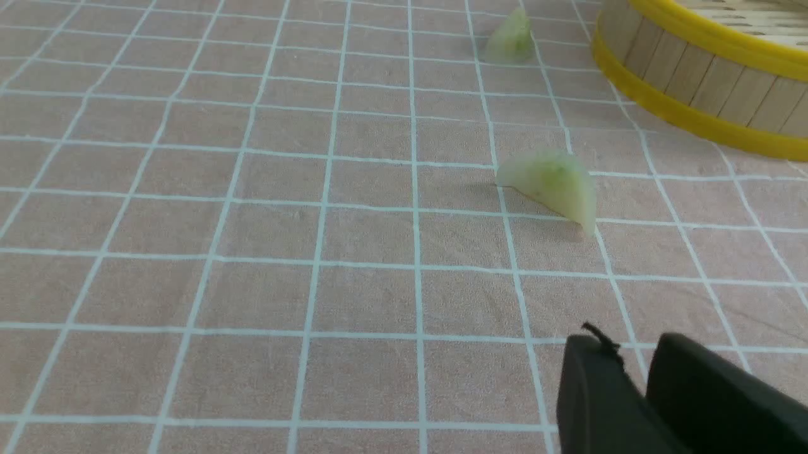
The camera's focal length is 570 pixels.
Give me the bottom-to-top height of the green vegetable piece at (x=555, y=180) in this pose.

Its top is 1.6 cm up.

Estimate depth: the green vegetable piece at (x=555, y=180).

The depth is 31.1 cm.

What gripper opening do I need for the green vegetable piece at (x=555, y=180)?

I'd say 5.5 cm.

